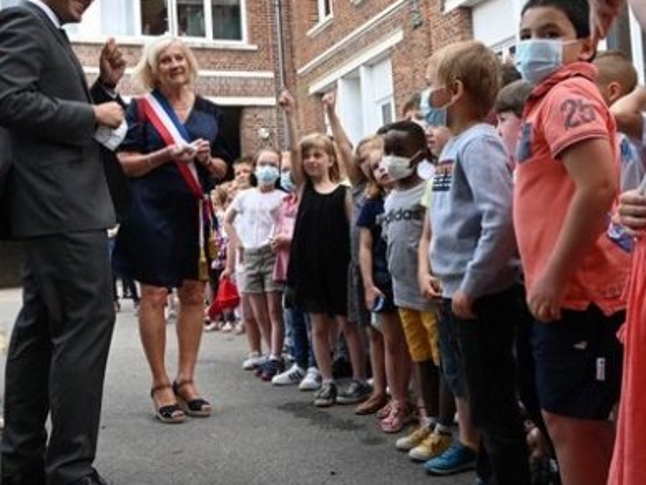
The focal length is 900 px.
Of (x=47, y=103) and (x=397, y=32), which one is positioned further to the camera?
(x=397, y=32)

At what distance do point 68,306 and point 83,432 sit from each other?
0.45m

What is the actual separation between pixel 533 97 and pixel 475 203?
61 centimetres

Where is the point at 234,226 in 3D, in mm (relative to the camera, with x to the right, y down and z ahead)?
(-699, -126, 7231)

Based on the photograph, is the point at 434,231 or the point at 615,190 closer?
the point at 615,190

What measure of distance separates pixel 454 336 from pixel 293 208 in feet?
11.7

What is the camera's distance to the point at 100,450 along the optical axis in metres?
4.28

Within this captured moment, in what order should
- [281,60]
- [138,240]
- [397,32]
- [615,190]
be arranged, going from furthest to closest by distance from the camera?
[281,60] → [397,32] → [138,240] → [615,190]

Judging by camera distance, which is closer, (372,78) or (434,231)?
(434,231)

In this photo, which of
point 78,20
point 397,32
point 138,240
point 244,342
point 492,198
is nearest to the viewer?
point 492,198

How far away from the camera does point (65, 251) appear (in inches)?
129

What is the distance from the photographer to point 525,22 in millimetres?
2582

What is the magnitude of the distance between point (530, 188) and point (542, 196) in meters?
0.05

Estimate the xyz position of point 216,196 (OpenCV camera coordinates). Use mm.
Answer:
(-1244, -537, 10658)

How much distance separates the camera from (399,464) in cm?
395

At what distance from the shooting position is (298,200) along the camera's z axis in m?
6.22

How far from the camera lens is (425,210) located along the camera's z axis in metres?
4.06

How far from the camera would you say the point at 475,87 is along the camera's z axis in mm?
3173

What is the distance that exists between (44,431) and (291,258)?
250 centimetres

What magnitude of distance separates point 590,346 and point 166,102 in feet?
10.5

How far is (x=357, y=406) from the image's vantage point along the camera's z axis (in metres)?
5.20

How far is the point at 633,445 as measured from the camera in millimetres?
1846

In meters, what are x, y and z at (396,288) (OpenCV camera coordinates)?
(0.34, 0.21, 4.21)
